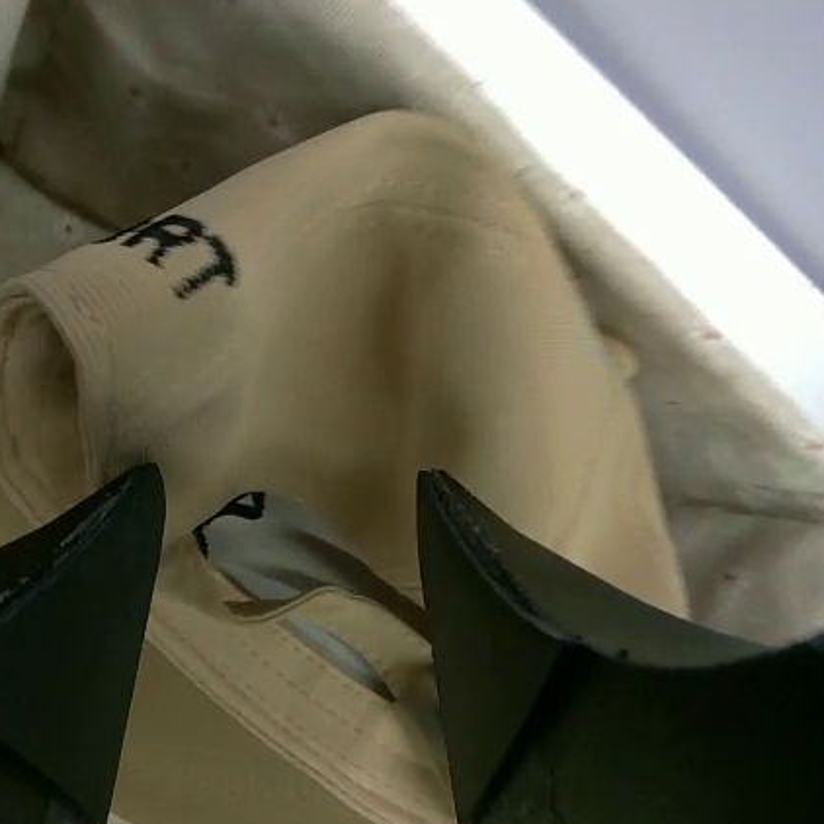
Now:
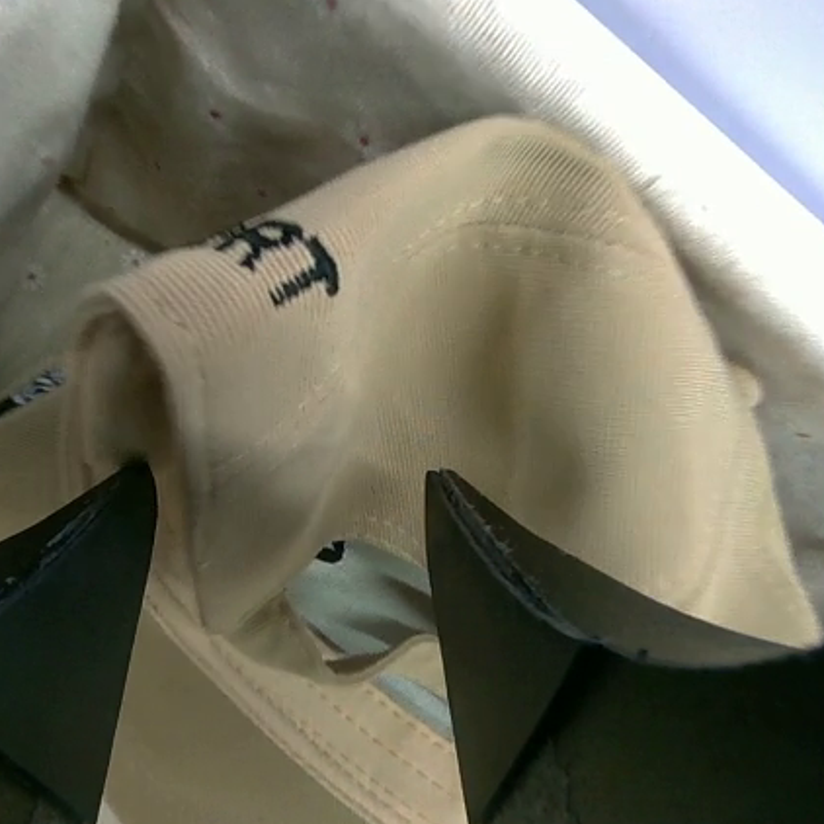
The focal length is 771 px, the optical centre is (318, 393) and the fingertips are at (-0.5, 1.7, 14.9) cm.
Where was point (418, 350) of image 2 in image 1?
[321, 317]
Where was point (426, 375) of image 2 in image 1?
[329, 341]
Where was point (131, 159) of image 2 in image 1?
[60, 127]
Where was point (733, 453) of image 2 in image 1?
[604, 419]
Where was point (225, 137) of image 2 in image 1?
[144, 114]
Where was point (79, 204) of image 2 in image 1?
[11, 168]
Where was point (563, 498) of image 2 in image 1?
[451, 455]
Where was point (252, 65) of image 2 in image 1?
[166, 48]
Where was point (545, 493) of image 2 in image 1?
[435, 449]
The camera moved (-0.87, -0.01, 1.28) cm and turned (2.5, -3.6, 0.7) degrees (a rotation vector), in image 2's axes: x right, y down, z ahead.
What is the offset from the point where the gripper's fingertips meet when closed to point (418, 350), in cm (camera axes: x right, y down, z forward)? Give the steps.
Same point in image 1: (321, 317)
Lens distortion: small
Without the rotation = (321, 317) rotated by (-2.5, 3.6, -0.7) degrees = (369, 350)
Disparity in x = 369 - 418 = -49 px
Pixels from centre = 369 - 318 = 51 px
Depth = (focal length * move right - pixels from centre * move ahead) / disparity = (771 * (-0.87) - 51 * 1.28) / (-49) = (-670.77 - 65.28) / (-49) = -736.05 / (-49) = 15.0 cm
Right of the camera = (x - centre x) * depth / focal length = (418 - 318) * 15.0 / 771 = 1.9 cm
Down from the camera = (y - centre y) * depth / focal length = (350 - 393) * 15.0 / 771 = -0.8 cm
Offset = (right, down, depth) - fingertips = (1.9, -0.8, 15.0) - (-0.5, 1.7, 14.9) = (2.4, -2.5, 0.1) cm
Between the fingers? no
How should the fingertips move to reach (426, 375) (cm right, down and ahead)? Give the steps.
Same point in image 1: (329, 341)
Lens distortion: small
Without the rotation = (329, 341) rotated by (-2.5, 3.6, -0.7) degrees = (377, 374)
Disparity in x = 377 - 426 = -49 px
Pixels from centre = 377 - 318 = 59 px
Depth = (focal length * move right - pixels from centre * move ahead) / disparity = (771 * (-0.87) - 59 * 1.28) / (-49) = (-670.77 - 75.52) / (-49) = -746.29 / (-49) = 15.2 cm
Right of the camera = (x - centre x) * depth / focal length = (426 - 318) * 15.2 / 771 = 2.1 cm
Down from the camera = (y - centre y) * depth / focal length = (375 - 393) * 15.2 / 771 = -0.4 cm
Offset = (right, down, depth) - fingertips = (2.1, -0.4, 15.2) - (-0.5, 1.7, 14.9) = (2.6, -2.1, 0.3) cm
Between the fingers? no
